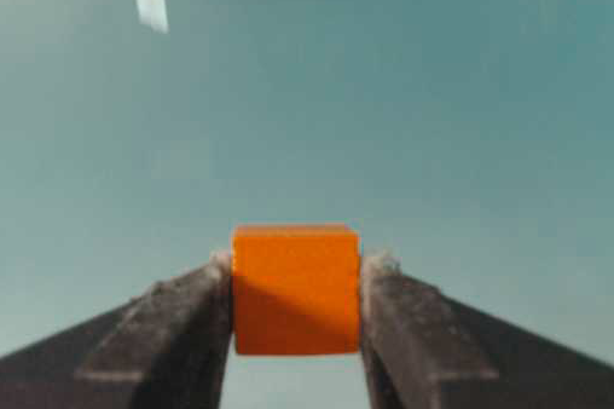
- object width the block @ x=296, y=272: 22 mm
